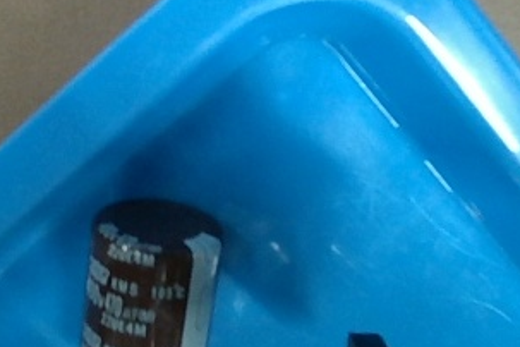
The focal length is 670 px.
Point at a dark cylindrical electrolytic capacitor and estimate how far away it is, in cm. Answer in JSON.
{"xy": [155, 248], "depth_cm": 13.7}
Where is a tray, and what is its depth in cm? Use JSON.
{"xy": [318, 91], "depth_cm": 15.6}
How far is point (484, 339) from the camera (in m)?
0.172
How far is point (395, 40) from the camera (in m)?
0.129
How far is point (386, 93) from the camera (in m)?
0.153
